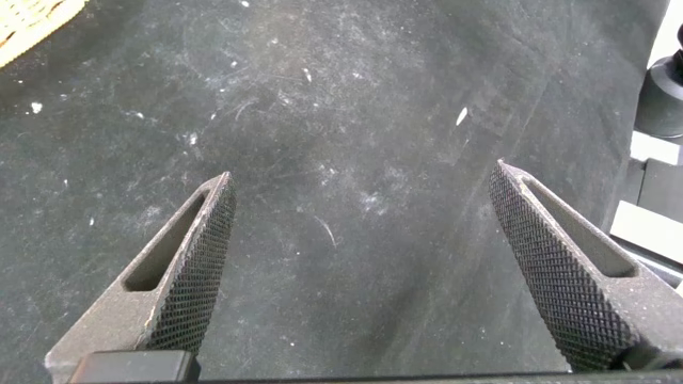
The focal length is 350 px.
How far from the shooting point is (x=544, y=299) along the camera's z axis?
93 millimetres

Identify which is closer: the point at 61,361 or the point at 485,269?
the point at 61,361

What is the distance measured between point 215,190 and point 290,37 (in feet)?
0.701

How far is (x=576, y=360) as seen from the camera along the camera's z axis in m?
0.081

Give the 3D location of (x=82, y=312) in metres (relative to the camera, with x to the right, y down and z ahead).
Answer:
(-0.141, 0.068, 0.191)

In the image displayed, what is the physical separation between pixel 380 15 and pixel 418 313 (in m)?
0.262

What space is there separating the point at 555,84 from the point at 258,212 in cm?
34.9

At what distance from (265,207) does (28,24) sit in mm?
181

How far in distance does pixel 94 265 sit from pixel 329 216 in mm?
148

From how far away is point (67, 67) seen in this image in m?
0.221

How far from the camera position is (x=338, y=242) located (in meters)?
0.251

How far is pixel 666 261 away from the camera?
1.235ft

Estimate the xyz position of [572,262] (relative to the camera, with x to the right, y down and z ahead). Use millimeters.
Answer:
(57, 17, 82)

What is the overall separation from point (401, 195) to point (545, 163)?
0.556 ft

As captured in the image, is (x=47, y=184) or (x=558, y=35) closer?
(x=47, y=184)

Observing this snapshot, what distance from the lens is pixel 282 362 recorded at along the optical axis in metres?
0.218

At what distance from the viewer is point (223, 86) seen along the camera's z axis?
0.252 meters

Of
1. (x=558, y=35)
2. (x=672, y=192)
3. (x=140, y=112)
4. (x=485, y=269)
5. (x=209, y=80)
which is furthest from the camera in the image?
(x=672, y=192)

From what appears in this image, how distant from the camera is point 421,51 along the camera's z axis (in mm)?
324

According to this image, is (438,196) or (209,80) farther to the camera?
(438,196)

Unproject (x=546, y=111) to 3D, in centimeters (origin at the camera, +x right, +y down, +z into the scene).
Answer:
(22.2, -8.3, 35.8)

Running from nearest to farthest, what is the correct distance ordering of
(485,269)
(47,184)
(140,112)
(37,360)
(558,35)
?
(37,360), (47,184), (140,112), (485,269), (558,35)

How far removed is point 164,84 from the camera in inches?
9.40
